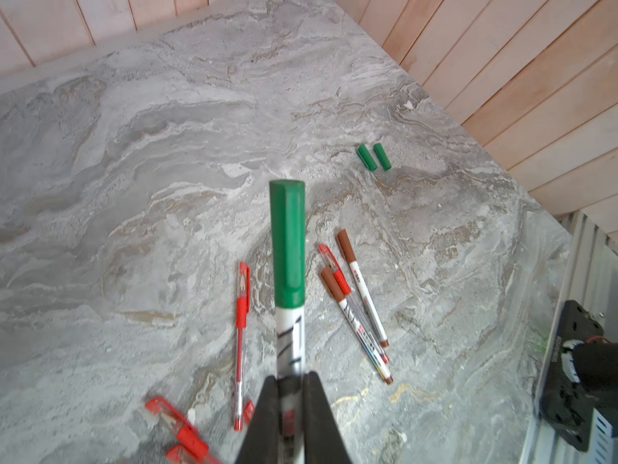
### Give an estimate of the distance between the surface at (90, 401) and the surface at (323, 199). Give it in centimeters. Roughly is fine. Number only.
31

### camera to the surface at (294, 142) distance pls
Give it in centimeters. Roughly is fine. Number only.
37

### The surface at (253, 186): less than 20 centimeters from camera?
no

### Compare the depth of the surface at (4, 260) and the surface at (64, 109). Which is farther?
surface at (64, 109)

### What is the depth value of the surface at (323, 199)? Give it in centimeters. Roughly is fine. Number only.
35

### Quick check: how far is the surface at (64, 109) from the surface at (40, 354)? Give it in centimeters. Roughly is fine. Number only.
24

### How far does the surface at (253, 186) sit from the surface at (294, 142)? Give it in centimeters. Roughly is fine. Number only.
9

